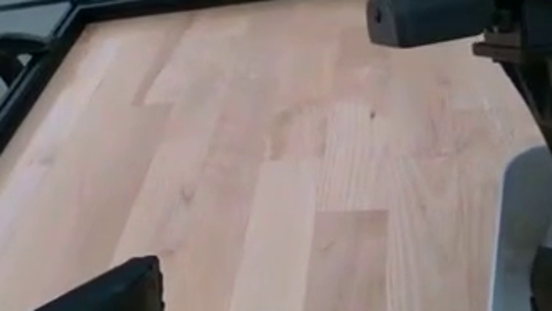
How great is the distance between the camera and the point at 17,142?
504mm

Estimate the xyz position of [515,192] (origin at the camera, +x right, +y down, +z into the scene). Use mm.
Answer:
(122, 19, 271)

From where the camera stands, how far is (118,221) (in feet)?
1.318

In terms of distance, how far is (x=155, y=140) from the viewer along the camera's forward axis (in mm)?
458

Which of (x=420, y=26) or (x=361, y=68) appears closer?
(x=420, y=26)

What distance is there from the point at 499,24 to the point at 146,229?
0.279m

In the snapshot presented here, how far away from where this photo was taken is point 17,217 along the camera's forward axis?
0.432 metres

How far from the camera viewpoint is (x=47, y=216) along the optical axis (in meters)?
0.425

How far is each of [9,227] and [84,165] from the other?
7.5 centimetres

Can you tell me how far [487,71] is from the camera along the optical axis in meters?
0.418

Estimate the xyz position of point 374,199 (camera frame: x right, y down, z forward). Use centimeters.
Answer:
(6.6, 2.9, 35.9)

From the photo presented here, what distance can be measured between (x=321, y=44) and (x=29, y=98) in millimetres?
290

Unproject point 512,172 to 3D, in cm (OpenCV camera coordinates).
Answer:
(11.6, 0.8, 26.3)

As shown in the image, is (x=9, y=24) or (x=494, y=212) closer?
(x=494, y=212)

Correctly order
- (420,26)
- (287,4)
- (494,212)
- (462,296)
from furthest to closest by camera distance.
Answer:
(287,4) > (494,212) > (462,296) > (420,26)

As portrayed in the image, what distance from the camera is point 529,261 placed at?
0.301 meters

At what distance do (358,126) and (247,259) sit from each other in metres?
0.134

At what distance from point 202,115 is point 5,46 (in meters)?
0.260

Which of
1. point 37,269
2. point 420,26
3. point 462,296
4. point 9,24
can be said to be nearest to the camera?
point 420,26

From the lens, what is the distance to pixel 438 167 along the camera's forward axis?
0.364 m

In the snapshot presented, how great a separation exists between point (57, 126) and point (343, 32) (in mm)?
276

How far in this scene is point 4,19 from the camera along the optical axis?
9.100ft

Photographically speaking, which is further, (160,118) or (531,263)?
(160,118)
